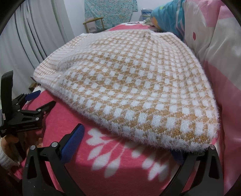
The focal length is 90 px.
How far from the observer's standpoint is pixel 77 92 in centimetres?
10.0

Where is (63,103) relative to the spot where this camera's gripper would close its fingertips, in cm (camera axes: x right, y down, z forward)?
(-10.5, -3.2, 1.1)

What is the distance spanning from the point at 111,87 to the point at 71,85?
0.051 metres

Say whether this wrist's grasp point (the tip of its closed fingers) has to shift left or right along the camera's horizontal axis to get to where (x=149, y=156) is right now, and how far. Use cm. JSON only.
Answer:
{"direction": "right", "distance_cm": 2.7}

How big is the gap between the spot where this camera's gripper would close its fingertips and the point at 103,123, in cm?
5.2

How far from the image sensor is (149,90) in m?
0.105

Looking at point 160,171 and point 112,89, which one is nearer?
point 160,171

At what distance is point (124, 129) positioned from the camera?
0.075 m

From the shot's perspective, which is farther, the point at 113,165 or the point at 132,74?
the point at 132,74

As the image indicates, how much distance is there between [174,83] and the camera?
11.1 cm

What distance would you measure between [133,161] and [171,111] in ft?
0.199

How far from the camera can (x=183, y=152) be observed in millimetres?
54

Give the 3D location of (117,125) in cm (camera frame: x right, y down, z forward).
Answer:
(-0.4, 2.0, 7.7)

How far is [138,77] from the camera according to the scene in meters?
0.112

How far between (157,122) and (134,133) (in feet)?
0.066

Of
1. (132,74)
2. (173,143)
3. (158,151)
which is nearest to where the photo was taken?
(173,143)

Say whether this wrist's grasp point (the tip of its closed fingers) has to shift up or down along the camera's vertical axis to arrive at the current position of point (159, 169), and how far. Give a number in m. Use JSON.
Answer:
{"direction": "down", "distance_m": 0.031}

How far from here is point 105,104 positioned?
87mm

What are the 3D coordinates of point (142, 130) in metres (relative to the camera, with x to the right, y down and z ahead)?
(0.016, 0.023, 0.069)

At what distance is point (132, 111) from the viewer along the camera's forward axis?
0.076 metres

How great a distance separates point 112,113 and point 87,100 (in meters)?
0.032

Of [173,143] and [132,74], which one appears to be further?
[132,74]

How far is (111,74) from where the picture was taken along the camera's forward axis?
0.110 metres

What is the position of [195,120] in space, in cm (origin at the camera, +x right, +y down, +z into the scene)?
(5.6, 1.5, 5.3)

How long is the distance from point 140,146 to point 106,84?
0.078 m

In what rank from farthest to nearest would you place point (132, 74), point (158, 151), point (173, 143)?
point (132, 74) > point (158, 151) > point (173, 143)

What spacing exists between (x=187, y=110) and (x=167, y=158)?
52 mm
